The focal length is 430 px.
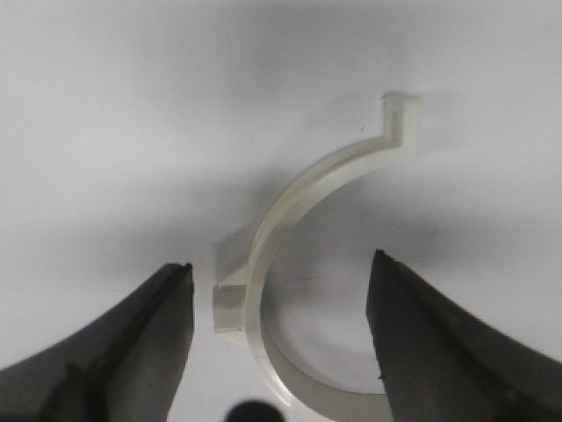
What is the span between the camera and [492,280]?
0.19 meters

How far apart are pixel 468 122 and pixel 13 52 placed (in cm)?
16.5

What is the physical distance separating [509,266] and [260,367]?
11.3cm

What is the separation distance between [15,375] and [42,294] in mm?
116

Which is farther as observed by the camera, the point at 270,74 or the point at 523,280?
the point at 523,280

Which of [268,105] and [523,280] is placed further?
[523,280]

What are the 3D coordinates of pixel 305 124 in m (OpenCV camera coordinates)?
(0.009, -0.025, 0.162)

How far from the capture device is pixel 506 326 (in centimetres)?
19.5

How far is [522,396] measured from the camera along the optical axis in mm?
61

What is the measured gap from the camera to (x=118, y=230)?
0.17 m

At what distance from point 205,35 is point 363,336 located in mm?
138

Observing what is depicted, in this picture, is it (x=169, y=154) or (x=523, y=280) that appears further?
(x=523, y=280)

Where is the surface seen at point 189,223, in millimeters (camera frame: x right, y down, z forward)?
(-36, 13, 168)

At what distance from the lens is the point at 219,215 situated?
16.8 cm

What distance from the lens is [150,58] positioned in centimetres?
15.1

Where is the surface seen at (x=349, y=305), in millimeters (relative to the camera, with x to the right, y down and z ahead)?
(29, 48, 183)

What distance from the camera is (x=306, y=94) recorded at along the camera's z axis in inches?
6.25

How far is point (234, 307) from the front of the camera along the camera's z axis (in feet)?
0.54

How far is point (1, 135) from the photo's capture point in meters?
0.15

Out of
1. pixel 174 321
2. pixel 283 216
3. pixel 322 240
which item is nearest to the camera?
pixel 174 321

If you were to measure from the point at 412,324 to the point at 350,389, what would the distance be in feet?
0.37

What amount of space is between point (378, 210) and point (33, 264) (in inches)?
5.35

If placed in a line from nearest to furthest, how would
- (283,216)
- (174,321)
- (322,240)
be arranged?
1. (174,321)
2. (283,216)
3. (322,240)
